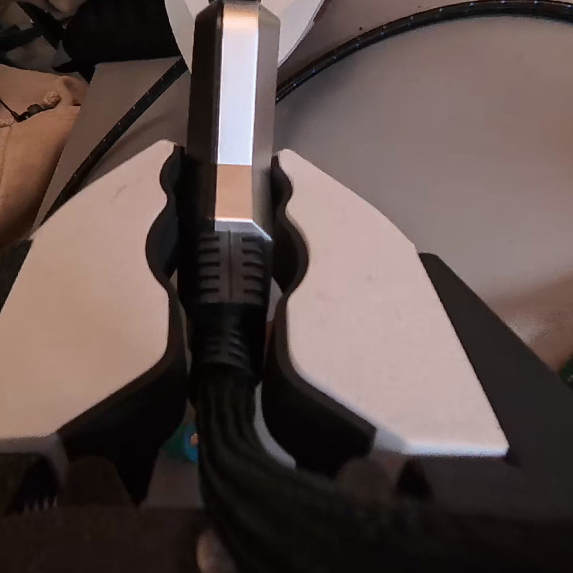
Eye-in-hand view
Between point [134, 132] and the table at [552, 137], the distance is 22.4 cm.
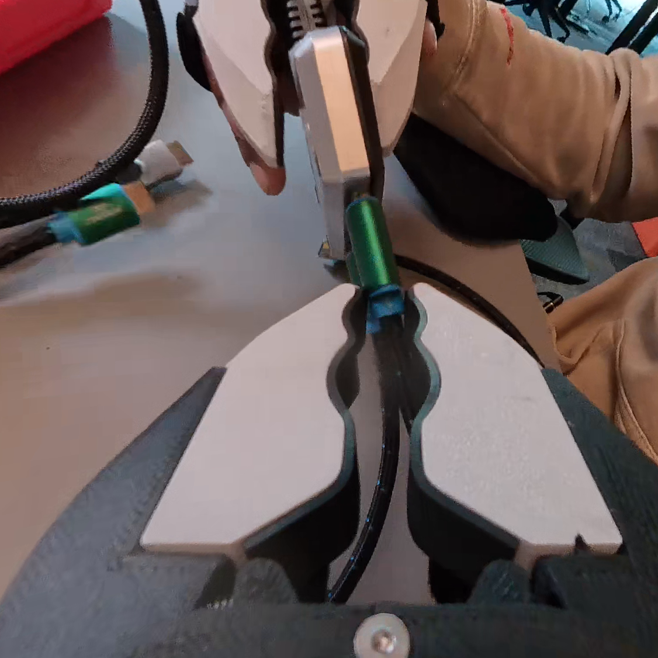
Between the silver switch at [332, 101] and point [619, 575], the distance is 12.0 cm.
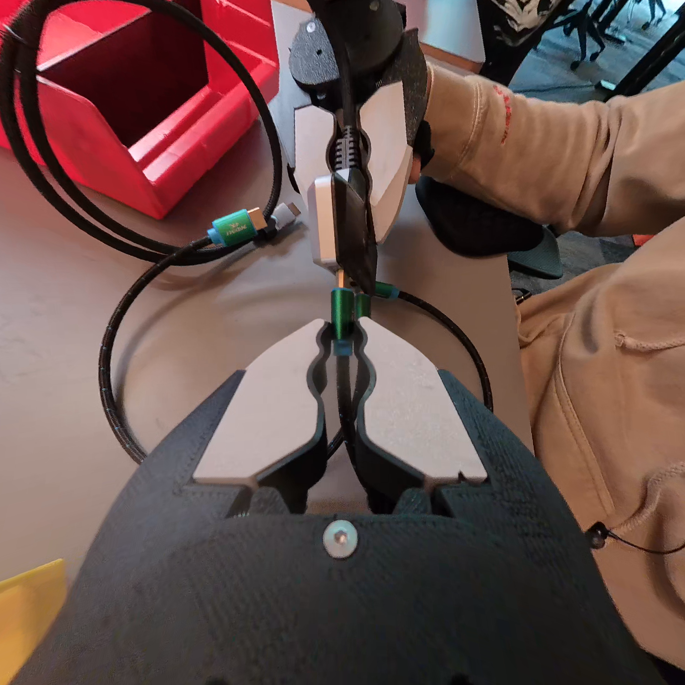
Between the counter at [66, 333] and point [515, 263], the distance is 49.6 cm.
